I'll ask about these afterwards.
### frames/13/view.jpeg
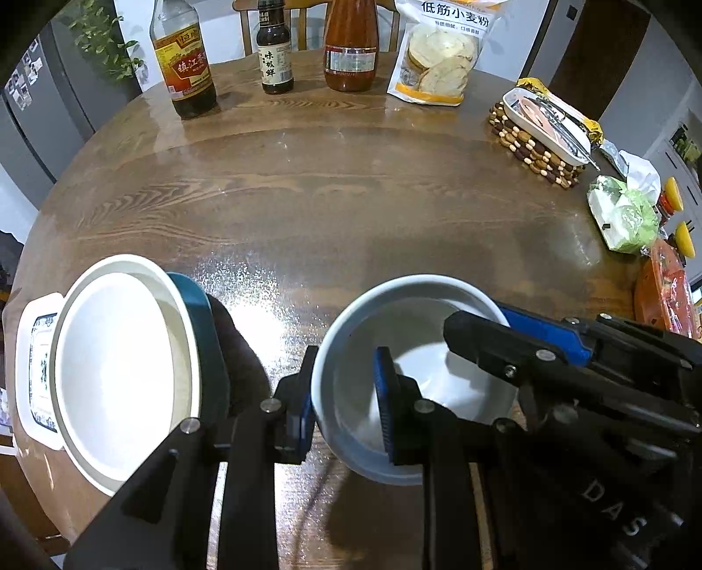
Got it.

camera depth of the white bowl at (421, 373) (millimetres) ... 122
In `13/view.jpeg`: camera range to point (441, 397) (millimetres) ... 116
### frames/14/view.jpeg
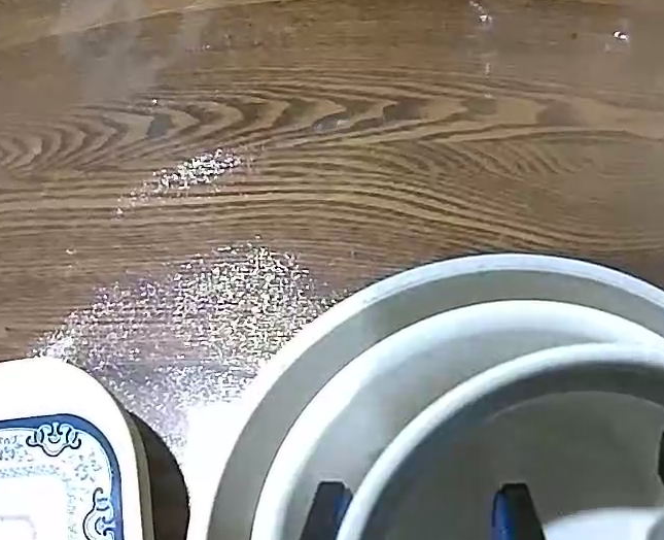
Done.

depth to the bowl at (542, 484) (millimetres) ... 111
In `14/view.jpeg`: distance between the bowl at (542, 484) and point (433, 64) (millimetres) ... 205
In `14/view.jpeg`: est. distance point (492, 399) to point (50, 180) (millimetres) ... 231
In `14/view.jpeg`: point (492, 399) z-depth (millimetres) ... 90
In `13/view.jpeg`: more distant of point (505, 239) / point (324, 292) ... point (505, 239)
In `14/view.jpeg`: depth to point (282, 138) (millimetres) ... 252
